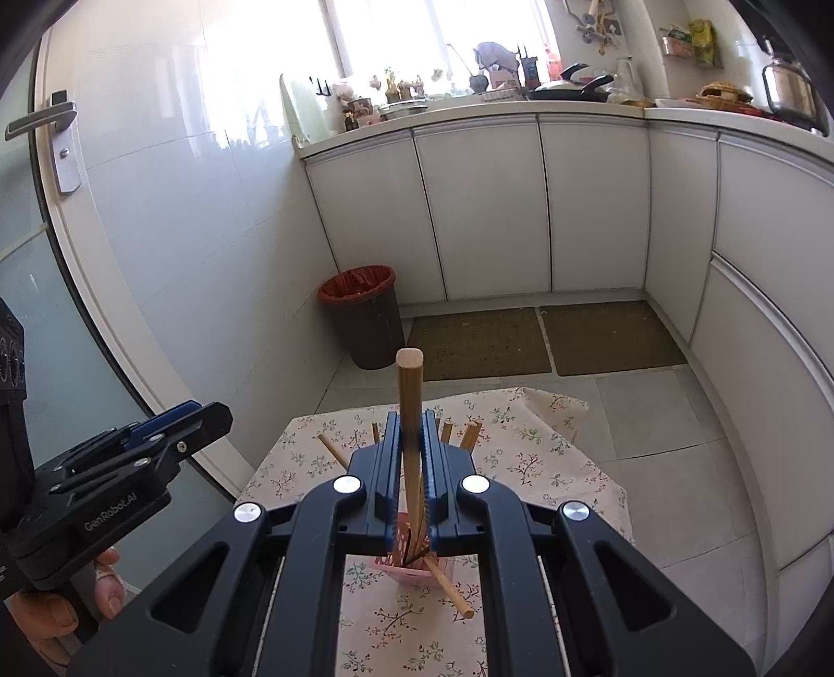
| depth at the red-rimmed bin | 94.4 centimeters. |
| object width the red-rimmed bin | 22.1 centimeters. |
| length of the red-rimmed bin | 36.8 centimeters. |
